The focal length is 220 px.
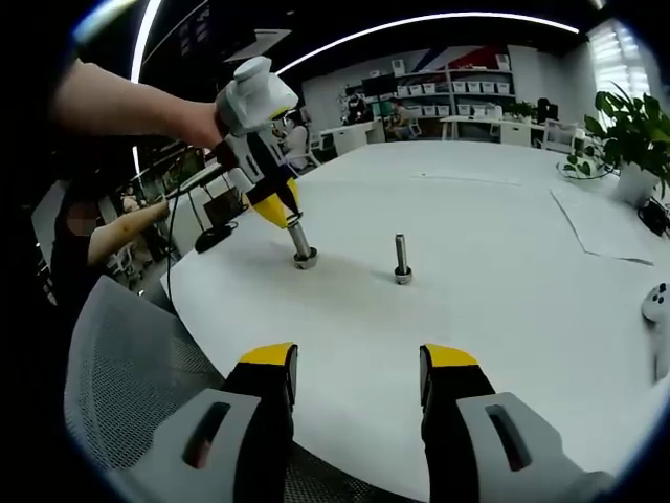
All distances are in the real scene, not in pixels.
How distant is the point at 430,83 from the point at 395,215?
17.933ft

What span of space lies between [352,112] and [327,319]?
5.360 m

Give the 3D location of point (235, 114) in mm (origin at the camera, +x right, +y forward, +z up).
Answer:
(-120, 175, 141)

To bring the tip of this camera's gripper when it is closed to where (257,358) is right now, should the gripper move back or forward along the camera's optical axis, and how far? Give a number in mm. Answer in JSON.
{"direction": "back", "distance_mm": 40}

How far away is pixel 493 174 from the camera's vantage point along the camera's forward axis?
0.469 metres

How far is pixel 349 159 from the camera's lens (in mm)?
891

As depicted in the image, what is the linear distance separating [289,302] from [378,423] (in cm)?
18.0

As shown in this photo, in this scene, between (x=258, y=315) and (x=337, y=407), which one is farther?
(x=258, y=315)

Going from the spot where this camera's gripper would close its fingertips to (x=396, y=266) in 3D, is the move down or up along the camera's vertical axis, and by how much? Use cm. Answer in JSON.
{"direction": "up", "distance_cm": 3.4}

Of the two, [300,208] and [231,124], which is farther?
[300,208]

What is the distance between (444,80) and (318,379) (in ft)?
18.859

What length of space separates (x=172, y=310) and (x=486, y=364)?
477 mm

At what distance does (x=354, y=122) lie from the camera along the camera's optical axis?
14.823ft

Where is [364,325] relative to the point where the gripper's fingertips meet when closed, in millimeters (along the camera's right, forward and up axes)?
(4, 87, -21)

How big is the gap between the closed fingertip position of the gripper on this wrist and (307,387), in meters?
0.093

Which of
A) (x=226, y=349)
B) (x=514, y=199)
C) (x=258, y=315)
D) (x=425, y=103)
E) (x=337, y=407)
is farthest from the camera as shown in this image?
(x=425, y=103)

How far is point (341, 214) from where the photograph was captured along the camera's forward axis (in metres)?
0.442

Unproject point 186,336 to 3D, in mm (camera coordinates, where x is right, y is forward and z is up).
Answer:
(-250, 250, -133)

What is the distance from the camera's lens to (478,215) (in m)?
0.330

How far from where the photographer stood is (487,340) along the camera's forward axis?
162mm

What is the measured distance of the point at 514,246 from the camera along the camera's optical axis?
9.73 inches

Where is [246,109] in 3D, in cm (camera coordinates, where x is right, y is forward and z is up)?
(-10.6, 17.4, 14.4)

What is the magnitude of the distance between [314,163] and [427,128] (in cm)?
331.0

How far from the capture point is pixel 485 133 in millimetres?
3284

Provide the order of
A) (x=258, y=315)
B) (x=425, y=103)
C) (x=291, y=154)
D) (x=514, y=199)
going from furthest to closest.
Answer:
(x=425, y=103)
(x=291, y=154)
(x=514, y=199)
(x=258, y=315)

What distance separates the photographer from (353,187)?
0.567 meters
